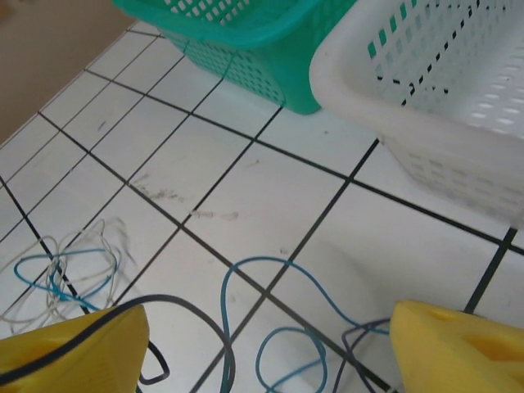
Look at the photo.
Poking the white basket at (426, 71) so it moves away from the image's vertical centre line: right or left side?
Left.

Which side of centre would the white basket at (426, 71) appear on in a copy of this photo wrongly mirrored left-to-right twice, left or right?
Right.

